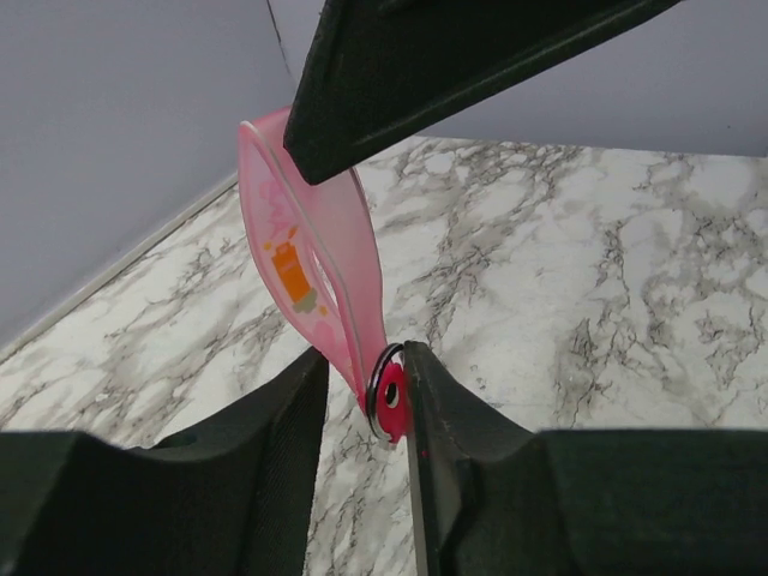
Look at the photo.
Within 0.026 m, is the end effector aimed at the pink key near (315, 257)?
No.
